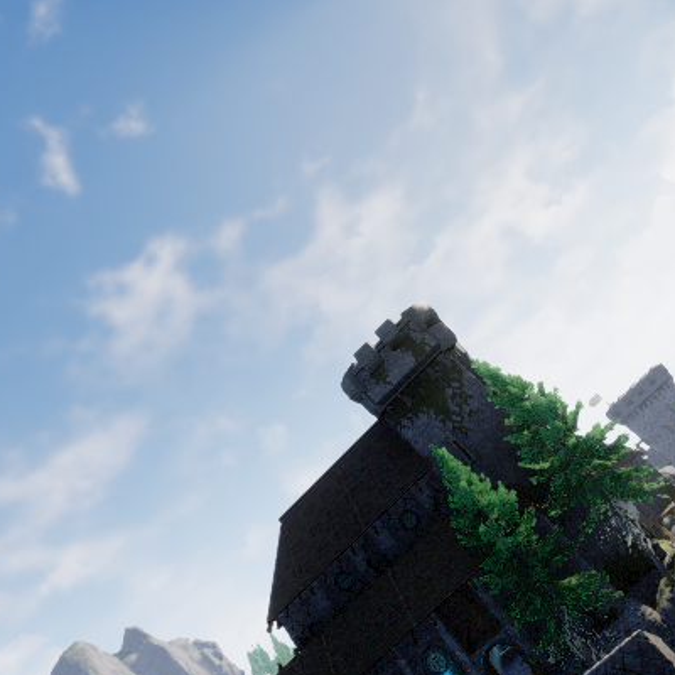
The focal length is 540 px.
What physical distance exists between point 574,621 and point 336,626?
13963 millimetres

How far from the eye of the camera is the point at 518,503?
95.4 ft

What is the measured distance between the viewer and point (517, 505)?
26591 mm

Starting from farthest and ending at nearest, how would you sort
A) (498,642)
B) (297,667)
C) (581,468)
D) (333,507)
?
(333,507) > (297,667) > (498,642) > (581,468)

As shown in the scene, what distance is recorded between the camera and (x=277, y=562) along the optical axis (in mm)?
38315

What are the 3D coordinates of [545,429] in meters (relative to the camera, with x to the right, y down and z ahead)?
(9.80, 4.38, 25.32)

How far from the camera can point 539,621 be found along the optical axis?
27.3 m

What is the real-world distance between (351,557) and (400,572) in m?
4.17

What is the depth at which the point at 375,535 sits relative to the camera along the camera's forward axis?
3444 centimetres

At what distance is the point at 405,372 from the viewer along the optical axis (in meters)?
35.5

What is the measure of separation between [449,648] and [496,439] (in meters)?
11.9

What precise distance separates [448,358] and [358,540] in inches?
521

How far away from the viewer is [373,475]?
36.6 meters

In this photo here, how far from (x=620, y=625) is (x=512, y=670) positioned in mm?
12195

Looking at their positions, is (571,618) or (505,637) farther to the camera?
(505,637)

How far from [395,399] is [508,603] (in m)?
13.8

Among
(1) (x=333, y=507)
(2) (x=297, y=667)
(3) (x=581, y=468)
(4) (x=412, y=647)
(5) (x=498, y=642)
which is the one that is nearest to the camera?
(3) (x=581, y=468)

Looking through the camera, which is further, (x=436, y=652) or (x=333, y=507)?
(x=333, y=507)

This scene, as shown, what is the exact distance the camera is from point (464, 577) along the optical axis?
2877 cm

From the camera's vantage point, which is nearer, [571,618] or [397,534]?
[571,618]

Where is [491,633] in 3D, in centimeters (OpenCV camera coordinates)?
(813, 1562, 2809)

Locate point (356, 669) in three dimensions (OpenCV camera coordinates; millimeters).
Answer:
(1125, 18814, 30131)

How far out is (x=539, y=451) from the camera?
86.9 feet
